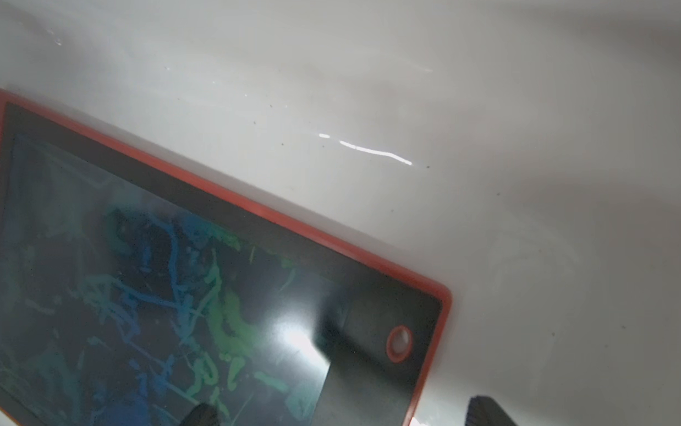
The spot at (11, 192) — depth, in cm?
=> 15.4 centimetres
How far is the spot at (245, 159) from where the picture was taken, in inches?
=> 5.0 inches
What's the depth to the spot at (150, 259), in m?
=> 0.140 metres
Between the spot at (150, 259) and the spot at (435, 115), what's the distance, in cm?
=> 11.6 centimetres
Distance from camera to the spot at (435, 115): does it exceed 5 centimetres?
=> yes
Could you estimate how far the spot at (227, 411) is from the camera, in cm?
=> 14.2 centimetres
